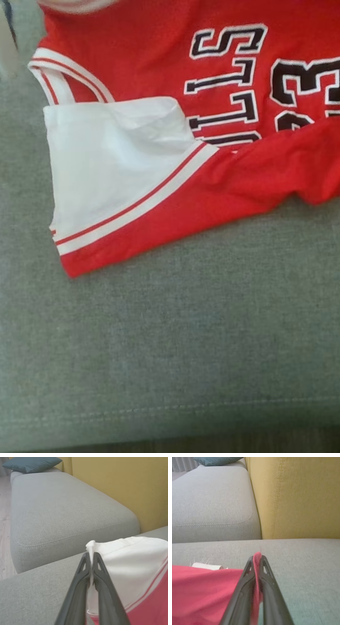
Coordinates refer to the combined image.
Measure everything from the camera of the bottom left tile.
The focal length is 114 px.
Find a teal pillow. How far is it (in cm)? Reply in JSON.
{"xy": [32, 464], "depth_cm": 110.7}
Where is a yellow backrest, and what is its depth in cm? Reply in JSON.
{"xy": [147, 487], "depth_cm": 50.8}
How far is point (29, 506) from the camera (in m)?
0.507
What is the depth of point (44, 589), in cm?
21.6
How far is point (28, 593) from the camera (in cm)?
21.0
